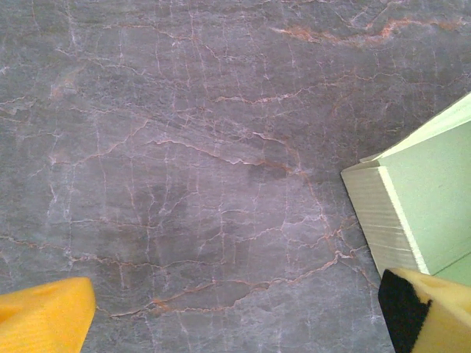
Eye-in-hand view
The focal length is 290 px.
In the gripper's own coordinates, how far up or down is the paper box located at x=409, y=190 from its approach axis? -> down 1.3 inches
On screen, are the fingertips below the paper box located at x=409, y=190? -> yes
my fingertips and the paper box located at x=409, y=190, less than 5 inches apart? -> no
